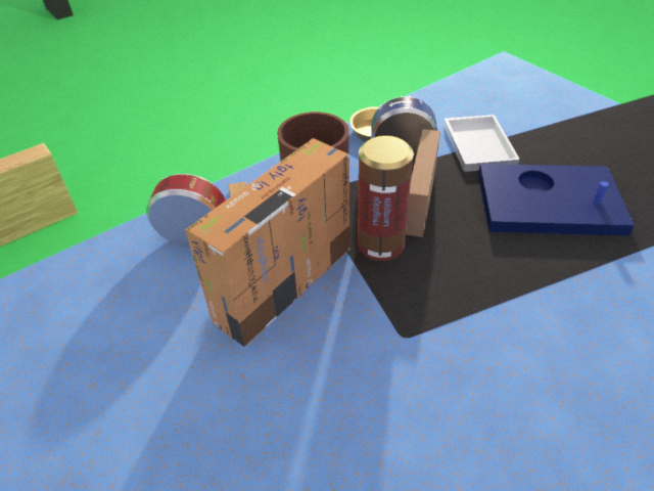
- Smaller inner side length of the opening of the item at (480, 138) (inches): 2.6 inches
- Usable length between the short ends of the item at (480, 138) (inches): 4.0 inches
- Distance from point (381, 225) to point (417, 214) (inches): 2.5 inches
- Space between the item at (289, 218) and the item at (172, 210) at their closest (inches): 2.7 inches
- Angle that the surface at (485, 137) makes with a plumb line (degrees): 90°
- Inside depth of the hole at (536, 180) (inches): 0.4 inches
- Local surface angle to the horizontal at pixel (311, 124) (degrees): 89°
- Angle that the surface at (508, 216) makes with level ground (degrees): 1°
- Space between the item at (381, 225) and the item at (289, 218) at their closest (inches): 0.4 inches
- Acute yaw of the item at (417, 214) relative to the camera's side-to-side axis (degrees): 76°
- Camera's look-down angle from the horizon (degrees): 45°
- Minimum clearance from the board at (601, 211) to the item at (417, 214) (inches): 2.2 inches
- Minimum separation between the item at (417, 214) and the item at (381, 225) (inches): 0.3 inches
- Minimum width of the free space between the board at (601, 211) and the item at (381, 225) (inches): 4.0 inches
